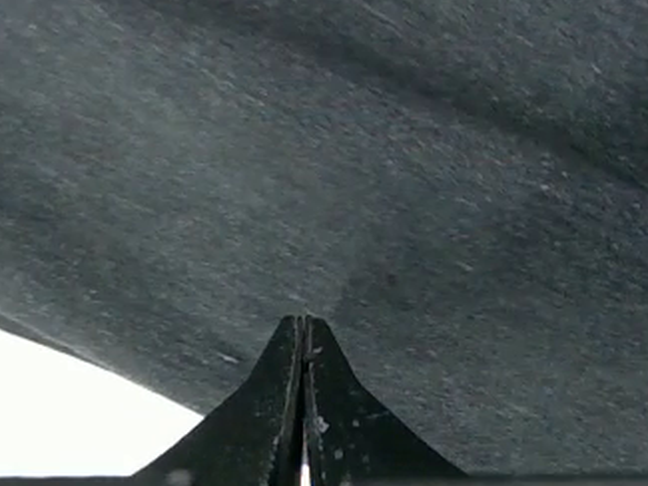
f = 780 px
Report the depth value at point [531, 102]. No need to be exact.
16 centimetres
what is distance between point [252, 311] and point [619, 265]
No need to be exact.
8 centimetres
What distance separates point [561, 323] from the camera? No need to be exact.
17 centimetres
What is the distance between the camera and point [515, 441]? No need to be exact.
17 centimetres
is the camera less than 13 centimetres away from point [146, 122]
No
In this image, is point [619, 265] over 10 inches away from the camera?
No
